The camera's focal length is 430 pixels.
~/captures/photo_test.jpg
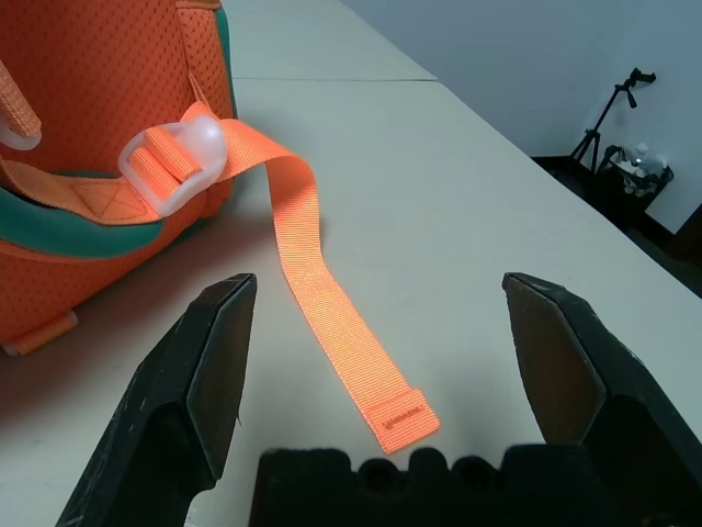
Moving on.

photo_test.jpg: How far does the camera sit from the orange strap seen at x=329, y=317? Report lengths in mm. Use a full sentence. The estimated depth of the orange strap seen at x=329, y=317 from the camera is 198 mm.
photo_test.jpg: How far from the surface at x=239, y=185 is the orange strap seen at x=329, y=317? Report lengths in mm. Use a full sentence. The Euclidean distance from the orange strap seen at x=329, y=317 to the surface at x=239, y=185 measures 117 mm.
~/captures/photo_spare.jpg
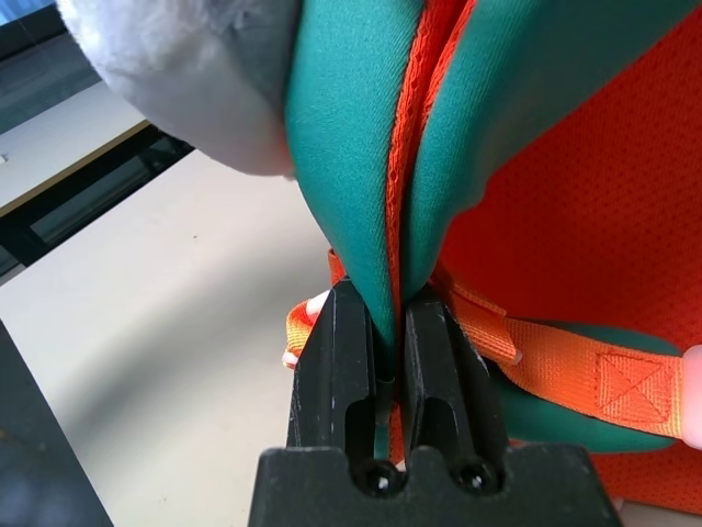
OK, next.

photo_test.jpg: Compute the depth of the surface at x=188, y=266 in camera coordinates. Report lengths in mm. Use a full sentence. The surface at x=188, y=266 appears at a camera distance of 211 mm.
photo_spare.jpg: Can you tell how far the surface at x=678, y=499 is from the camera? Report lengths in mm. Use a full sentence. The surface at x=678, y=499 appears at a camera distance of 171 mm.
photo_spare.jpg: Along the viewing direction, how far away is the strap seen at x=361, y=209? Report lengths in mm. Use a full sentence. Measured from the camera, the strap seen at x=361, y=209 is 95 mm away.
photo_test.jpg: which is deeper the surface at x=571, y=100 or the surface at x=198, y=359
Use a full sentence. Of the surface at x=571, y=100 and the surface at x=198, y=359, the more remote from the camera is the surface at x=571, y=100.
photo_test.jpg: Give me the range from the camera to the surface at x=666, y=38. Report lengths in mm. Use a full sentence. The range from the camera to the surface at x=666, y=38 is 1805 mm.
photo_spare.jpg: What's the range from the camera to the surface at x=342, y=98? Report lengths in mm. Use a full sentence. From where the picture was taken, the surface at x=342, y=98 is about 90 mm away.
